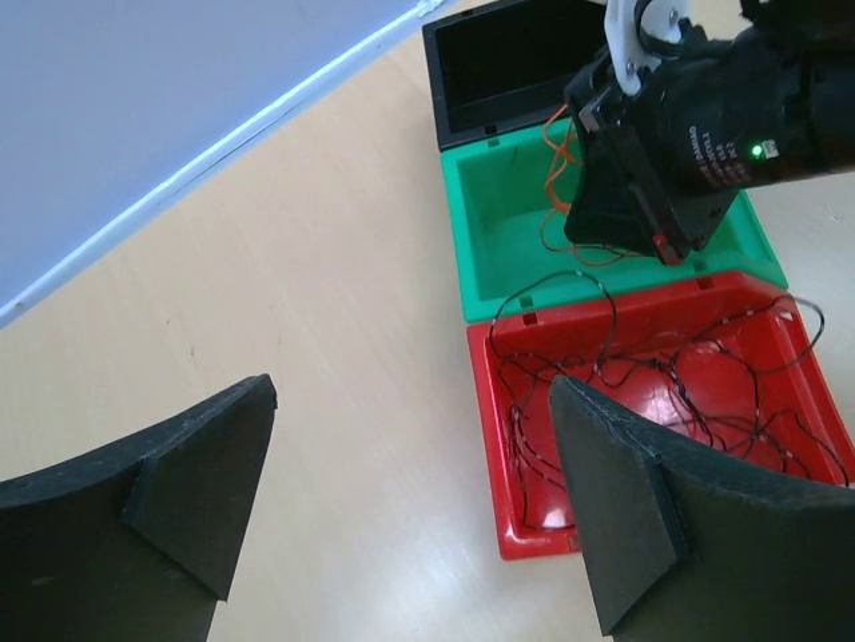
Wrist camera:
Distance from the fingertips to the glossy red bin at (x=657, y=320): 7 in.
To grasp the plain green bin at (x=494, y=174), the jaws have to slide right.
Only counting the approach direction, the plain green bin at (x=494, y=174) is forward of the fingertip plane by 8 in.
